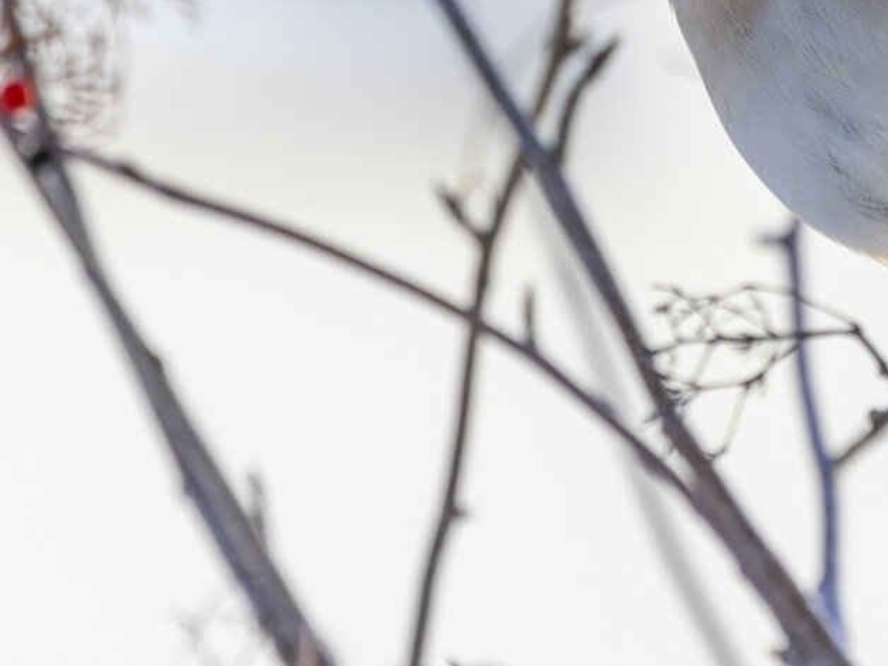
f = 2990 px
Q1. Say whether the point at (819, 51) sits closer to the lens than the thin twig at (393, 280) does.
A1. no

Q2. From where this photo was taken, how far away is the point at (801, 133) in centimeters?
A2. about 84.6 cm

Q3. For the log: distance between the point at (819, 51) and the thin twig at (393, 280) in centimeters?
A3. about 19.5 cm

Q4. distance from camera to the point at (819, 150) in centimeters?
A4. about 84.7 cm

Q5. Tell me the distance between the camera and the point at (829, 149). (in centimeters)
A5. about 84.6 cm

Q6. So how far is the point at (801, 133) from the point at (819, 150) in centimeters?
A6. about 0.7 cm

